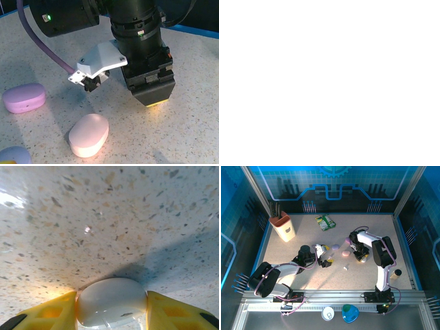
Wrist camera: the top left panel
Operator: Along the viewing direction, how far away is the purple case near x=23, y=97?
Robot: 0.302 metres
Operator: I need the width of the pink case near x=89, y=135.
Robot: 0.058 metres
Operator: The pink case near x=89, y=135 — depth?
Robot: 0.257 metres
